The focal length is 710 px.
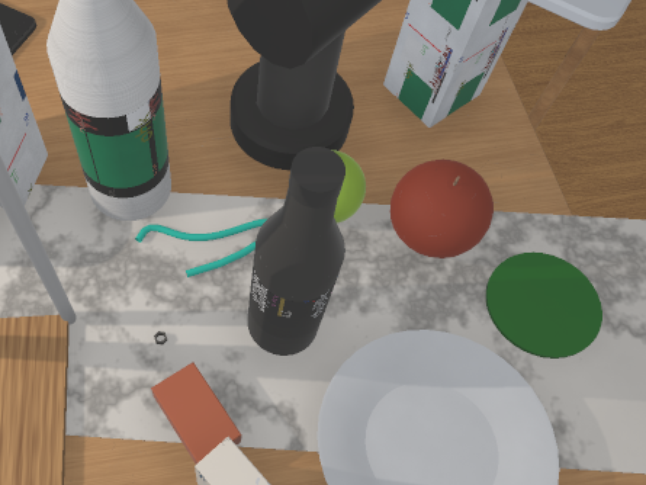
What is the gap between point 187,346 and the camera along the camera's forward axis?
1.883ft

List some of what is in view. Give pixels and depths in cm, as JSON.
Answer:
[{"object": "plate", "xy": [437, 452], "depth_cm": 56.0}, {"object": "coaster", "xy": [543, 305], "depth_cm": 63.2}, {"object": "bottle", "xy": [108, 73], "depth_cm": 45.4}]

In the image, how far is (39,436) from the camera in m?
0.514

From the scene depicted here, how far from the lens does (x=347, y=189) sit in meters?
0.601

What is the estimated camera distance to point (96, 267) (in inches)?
23.41

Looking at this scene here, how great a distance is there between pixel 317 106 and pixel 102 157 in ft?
0.655

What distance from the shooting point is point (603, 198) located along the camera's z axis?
171.1 centimetres

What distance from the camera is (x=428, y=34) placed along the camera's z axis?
0.639 metres

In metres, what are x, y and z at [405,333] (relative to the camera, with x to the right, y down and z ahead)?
(0.065, 0.074, 0.586)

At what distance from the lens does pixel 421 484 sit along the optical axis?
1.794 feet

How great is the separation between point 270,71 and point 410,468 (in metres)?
0.336

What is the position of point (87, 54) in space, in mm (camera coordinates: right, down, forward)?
(-152, -122, 444)

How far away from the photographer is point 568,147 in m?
1.768
